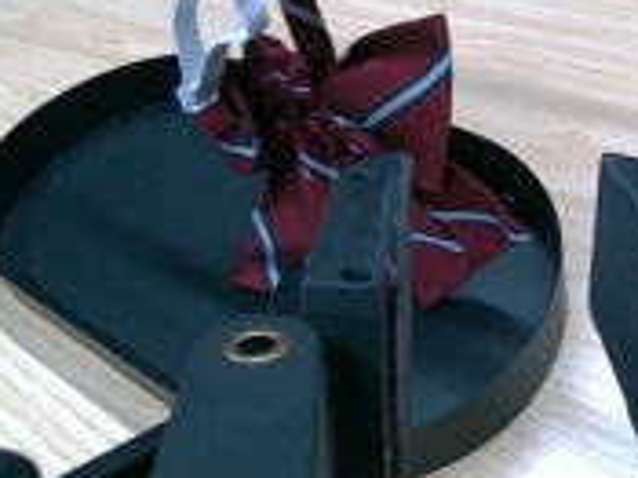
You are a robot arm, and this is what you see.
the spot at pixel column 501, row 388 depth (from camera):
24.9 cm
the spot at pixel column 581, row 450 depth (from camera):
25.2 cm
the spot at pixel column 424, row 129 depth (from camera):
25.1 cm
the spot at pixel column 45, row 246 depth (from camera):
39.9 cm
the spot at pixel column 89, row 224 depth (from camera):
40.2 cm
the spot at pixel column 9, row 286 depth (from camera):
34.9 cm
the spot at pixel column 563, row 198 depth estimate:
33.0 cm
